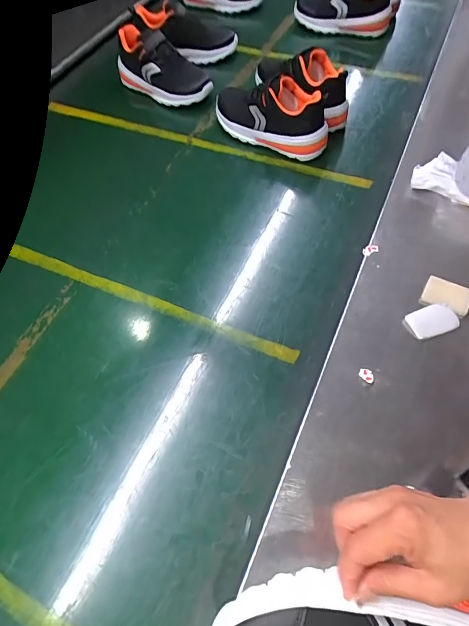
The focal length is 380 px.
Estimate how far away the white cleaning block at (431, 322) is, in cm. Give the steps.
Opposite edges: (407, 329), (455, 313)
True size across the line of sight ~ 6.3 cm
Size in the image = sqrt((455 - 407)**2 + (329 - 313)**2) = 51 px
Depth = focal length * true size / size in the image = 380 * 6.3 / 51 = 46.9 cm
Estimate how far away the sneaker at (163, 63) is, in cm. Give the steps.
Opposite edges: (118, 30), (200, 102)
True size across the line of sight ~ 21.9 cm
Size in the image = sqrt((200 - 118)**2 + (102 - 30)**2) = 109 px
Depth = focal length * true size / size in the image = 380 * 21.9 / 109 = 76.3 cm
